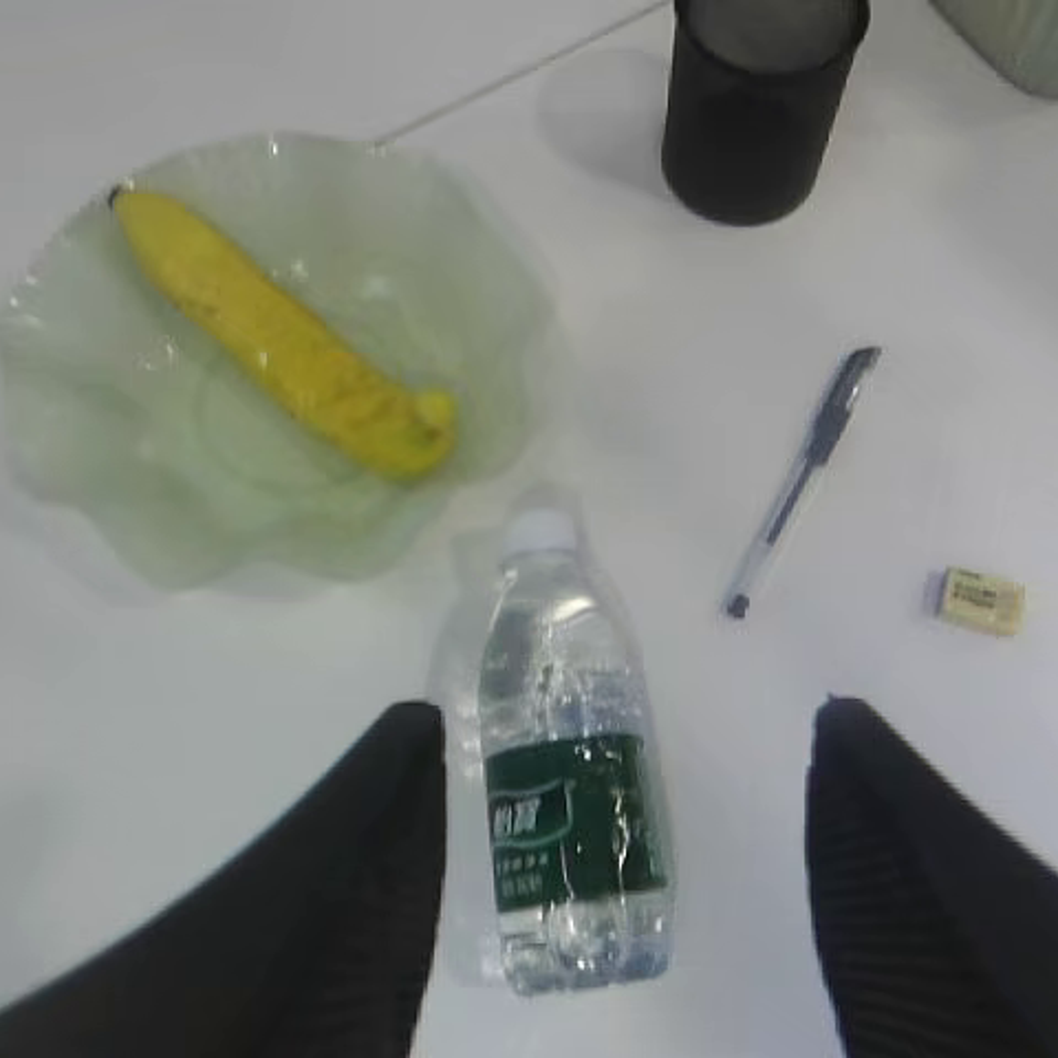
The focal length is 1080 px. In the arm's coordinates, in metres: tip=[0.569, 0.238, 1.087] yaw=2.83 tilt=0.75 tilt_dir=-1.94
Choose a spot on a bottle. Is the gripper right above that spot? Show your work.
Bottle: at (576, 821)
Spot straight below the gripper: (579, 875)
Offset right in the picture ≈ -0.001 m
Offset up in the picture ≈ 0.016 m
Picture right, in the arm's axes = (cos(yaw), sin(yaw)) = (cos(2.83), sin(2.83)) = (-0.952, 0.307)
Picture up, in the arm's axes = (-sin(yaw), cos(yaw)) = (-0.307, -0.952)
Move = offset right × picture right + offset up × picture up = -0.001 × (-0.952, 0.307) + 0.016 × (-0.307, -0.952) = (-0.004, -0.016) m
Target = tip + move = (0.569, 0.238) + (-0.004, -0.016) = (0.565, 0.222) m
Distance to move = √((-0.004)² + (-0.016)²) = 0.016 m
Lined up (within 0.02 m)? 0.016 < 0.02, so yes
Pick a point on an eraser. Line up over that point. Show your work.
Eraser: at (984, 605)
Spot straight below the gripper: (579, 875)
Offset right in the picture ≈ 0.169 m
Offset up in the picture ≈ 0.110 m
Picture right, in the arm's axes = (cos(yaw), sin(yaw)) = (cos(2.83), sin(2.83)) = (-0.952, 0.307)
Picture up, in the arm's axes = (-sin(yaw), cos(yaw)) = (-0.307, -0.952)
Move = offset right × picture right + offset up × picture up = 0.169 × (-0.952, 0.307) + 0.110 × (-0.307, -0.952) = (-0.195, -0.053) m
Target = tip + move = (0.569, 0.238) + (-0.195, -0.053) = (0.374, 0.185) m
Distance to move = √((-0.195)² + (-0.053)²) = 0.202 m
Lined up already (within 0.02 m)? 0.202 ≥ 0.02, so no
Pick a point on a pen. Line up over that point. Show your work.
Pen: at (836, 408)
Spot straight below the gripper: (579, 875)
Offset right in the picture ≈ 0.116 m
Offset up in the picture ≈ 0.203 m
Picture right, in the arm's axes = (cos(yaw), sin(yaw)) = (cos(2.83), sin(2.83)) = (-0.952, 0.307)
Picture up, in the arm's axes = (-sin(yaw), cos(yaw)) = (-0.307, -0.952)
Move = offset right × picture right + offset up × picture up = 0.116 × (-0.952, 0.307) + 0.203 × (-0.307, -0.952) = (-0.173, -0.158) m
Target = tip + move = (0.569, 0.238) + (-0.173, -0.158) = (0.396, 0.080) m
Distance to move = √((-0.173)² + (-0.158)²) = 0.234 m
Lined up already (within 0.02 m)? 0.234 ≥ 0.02, so no
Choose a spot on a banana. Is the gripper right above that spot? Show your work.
Banana: at (391, 428)
Spot straight below the gripper: (579, 875)
Offset right in the picture ≈ -0.077 m
Offset up in the picture ≈ 0.166 m
Picture right, in the arm's axes = (cos(yaw), sin(yaw)) = (cos(2.83), sin(2.83)) = (-0.952, 0.307)
Picture up, in the arm's axes = (-sin(yaw), cos(yaw)) = (-0.307, -0.952)
Move = offset right × picture right + offset up × picture up = -0.077 × (-0.952, 0.307) + 0.166 × (-0.307, -0.952) = (0.022, -0.182) m
Target = tip + move = (0.569, 0.238) + (0.022, -0.182) = (0.591, 0.056) m
Distance to move = √(0.022² + (-0.182)²) = 0.183 m
Lined up (within 0.02 m)? 0.183 ≥ 0.02, so no
